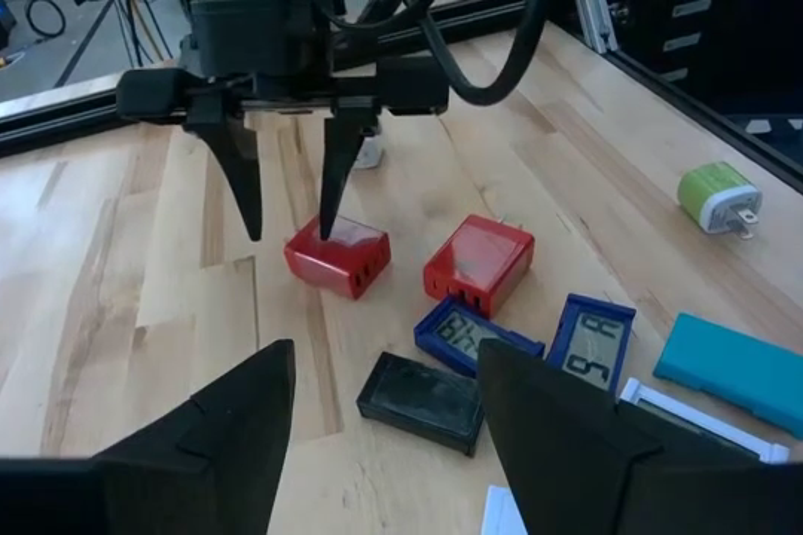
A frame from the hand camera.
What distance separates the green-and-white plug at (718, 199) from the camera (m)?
About 0.283 m.
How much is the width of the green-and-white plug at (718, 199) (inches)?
It measures about 1.7 in.
